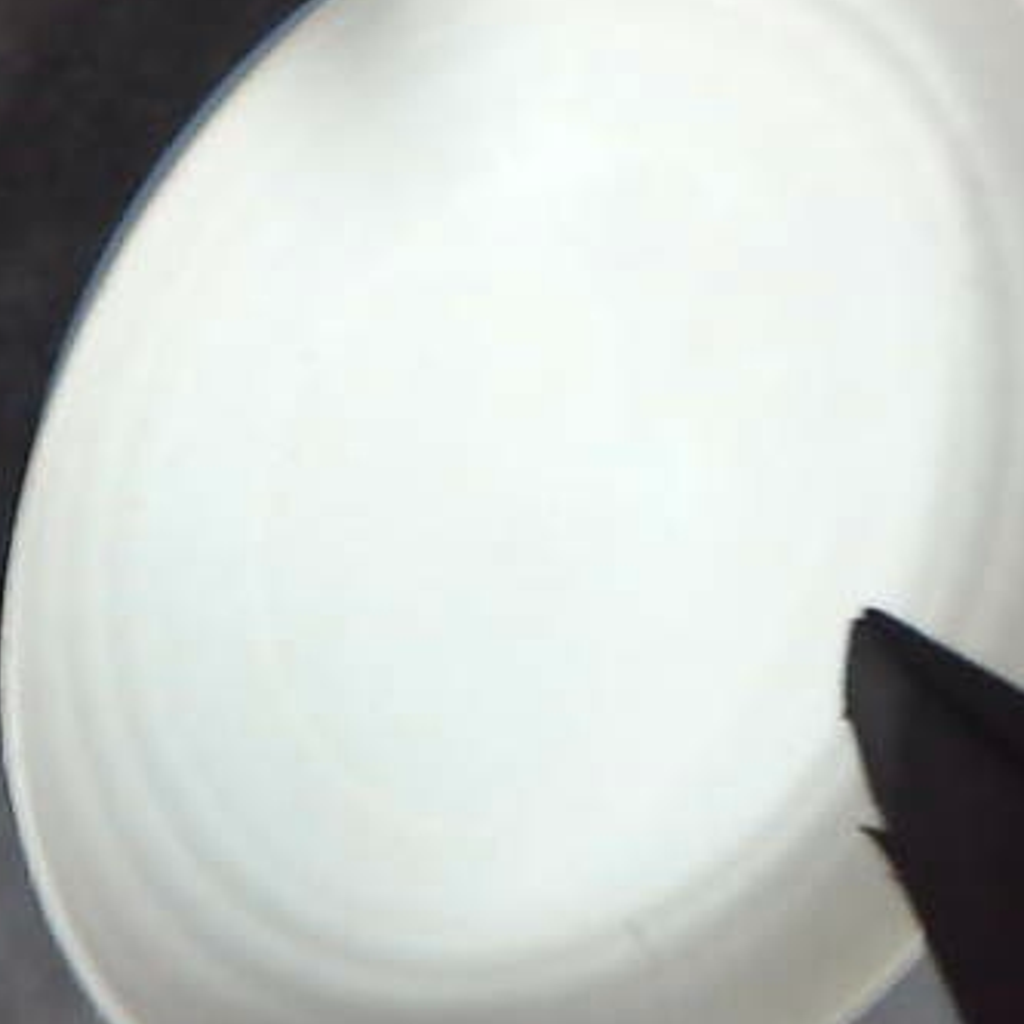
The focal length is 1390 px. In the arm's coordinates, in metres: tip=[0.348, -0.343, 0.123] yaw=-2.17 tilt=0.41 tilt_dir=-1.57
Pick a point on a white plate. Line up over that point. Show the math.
White plate: pixel (641, 296)
Going straight down, the gripper lands at: (176, 457)
Error right in the picture ≈ 0.079 m
Error up in the picture ≈ 0.019 m
Picture right, in the arm's axes = (cos(yaw), sin(yaw)) = (cos(-2.17), sin(-2.17)) = (-0.564, -0.826)
Picture up, in the arm's axes = (-sin(yaw), cos(yaw)) = (0.826, -0.564)
Move = error right × picture right + error up × picture up = 0.079 × (-0.564, -0.826) + 0.019 × (0.826, -0.564) = (-0.029, -0.076) m
New position = tip + move = (0.348, -0.343) + (-0.029, -0.076) = (0.319, -0.419) m
Length of the move = √((-0.029)² + (-0.076)²) = 0.081 m
Lined up already (within 0.02 m)? 0.081 ≥ 0.02, so no
